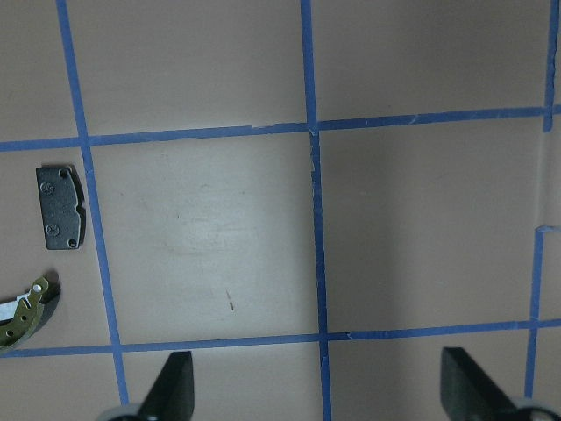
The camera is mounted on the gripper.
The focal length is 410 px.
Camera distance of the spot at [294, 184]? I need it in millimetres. It's 435mm away.
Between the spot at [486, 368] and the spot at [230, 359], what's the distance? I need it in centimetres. It's about 30cm.
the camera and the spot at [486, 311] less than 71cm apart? yes
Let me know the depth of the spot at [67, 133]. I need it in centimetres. That's 43cm.
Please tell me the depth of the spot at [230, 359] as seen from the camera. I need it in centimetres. It's about 48cm away.
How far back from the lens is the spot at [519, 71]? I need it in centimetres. 41cm or so.
